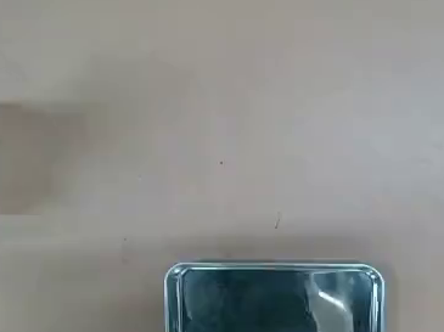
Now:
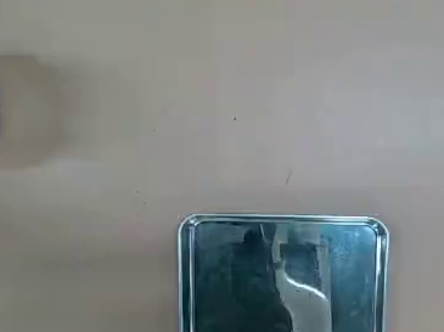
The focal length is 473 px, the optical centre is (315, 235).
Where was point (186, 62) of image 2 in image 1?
[171, 106]
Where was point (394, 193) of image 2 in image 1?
[391, 237]
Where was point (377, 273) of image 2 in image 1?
[373, 323]
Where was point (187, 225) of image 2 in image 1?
[173, 275]
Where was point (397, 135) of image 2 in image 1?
[392, 175]
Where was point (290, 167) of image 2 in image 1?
[280, 211]
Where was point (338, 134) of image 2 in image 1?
[330, 176]
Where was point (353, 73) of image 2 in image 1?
[344, 112]
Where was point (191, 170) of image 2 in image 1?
[178, 217]
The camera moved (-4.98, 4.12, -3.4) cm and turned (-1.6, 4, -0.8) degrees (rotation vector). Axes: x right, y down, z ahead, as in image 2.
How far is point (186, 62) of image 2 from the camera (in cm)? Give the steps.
In image 1: (171, 106)
Lens distortion: small
Corrected for the turn = (171, 106) rotated by (1.6, -4, 0.8) degrees = (135, 86)
Disparity in x = 135 - 186 = -51 px
Pixels from centre = 135 - 315 = -180 px
Depth = (focal length * move right - pixels from centre * move ahead) / disparity = (473 * (-4.98) - (-180) * (-3.4)) / (-51) = (-2355.54 - 612) / (-51) = -2967.54 / (-51) = 58.2 cm
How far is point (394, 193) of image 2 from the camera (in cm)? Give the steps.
In image 1: (391, 237)
Lens distortion: small
Corrected for the turn = (391, 237) rotated by (1.6, -4, 0.8) degrees = (358, 225)
Disparity in x = 358 - 394 = -36 px
Pixels from centre = 358 - 315 = 43 px
Depth = (focal length * move right - pixels from centre * move ahead) / disparity = (473 * (-4.98) - 43 * (-3.4)) / (-36) = (-2355.54 - (-146.2)) / (-36) = -2209.34 / (-36) = 61.4 cm
